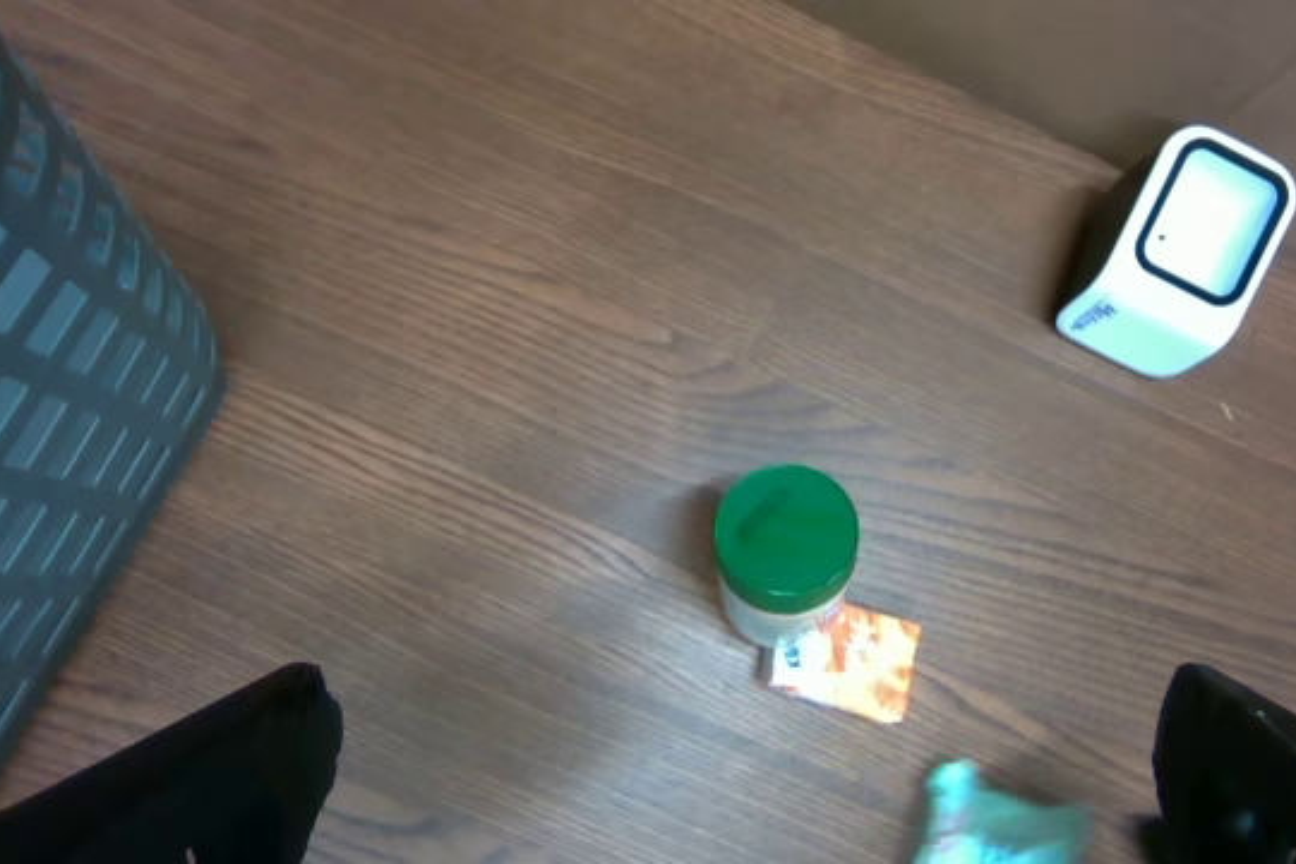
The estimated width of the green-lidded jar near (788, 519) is 0.061 metres.
